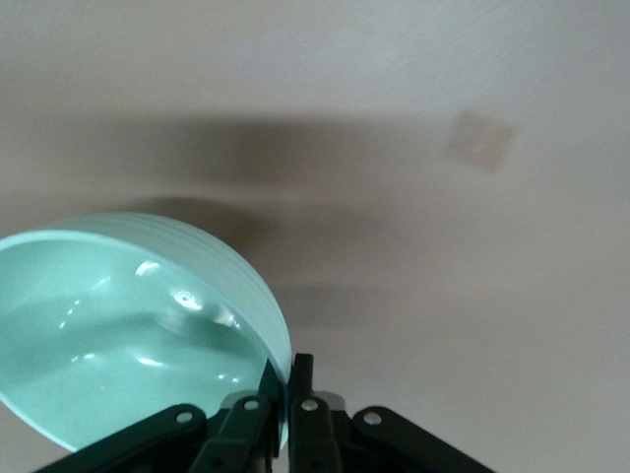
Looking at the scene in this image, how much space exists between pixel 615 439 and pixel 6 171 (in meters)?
0.404

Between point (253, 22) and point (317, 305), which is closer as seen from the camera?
point (253, 22)

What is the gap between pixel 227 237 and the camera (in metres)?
0.212

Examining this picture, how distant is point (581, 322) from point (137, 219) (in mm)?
238

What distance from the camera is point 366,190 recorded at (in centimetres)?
19.7

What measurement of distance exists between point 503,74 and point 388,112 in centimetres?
5.4

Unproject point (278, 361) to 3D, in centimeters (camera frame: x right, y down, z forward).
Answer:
(-1.4, 4.3, 13.2)

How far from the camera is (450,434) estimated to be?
0.843ft

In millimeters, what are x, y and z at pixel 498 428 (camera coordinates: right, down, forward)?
(121, 127, 252)

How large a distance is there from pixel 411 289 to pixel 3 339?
0.192m

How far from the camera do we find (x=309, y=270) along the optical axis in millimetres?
216

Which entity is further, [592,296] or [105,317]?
[592,296]

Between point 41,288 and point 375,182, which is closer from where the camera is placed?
point 41,288

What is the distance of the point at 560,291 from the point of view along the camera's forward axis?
0.211 m

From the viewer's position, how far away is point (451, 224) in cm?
20.0

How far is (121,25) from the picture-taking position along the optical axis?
0.174m

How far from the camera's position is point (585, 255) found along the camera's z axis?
7.97 inches

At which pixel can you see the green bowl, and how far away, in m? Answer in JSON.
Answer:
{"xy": [128, 325], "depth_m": 0.188}
